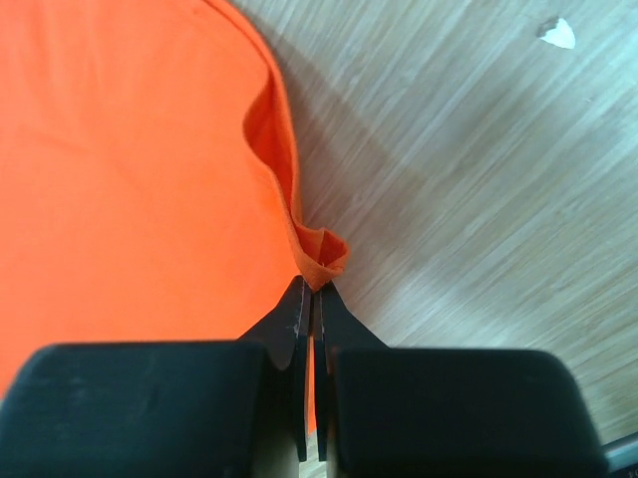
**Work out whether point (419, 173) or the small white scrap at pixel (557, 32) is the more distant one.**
Point (419, 173).

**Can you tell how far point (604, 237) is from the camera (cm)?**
16.2 cm.

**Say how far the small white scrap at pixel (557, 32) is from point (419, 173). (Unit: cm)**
7.5 cm.

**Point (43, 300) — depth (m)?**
0.355 m.

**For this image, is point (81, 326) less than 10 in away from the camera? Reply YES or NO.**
NO.

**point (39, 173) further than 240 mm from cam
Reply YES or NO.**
YES.

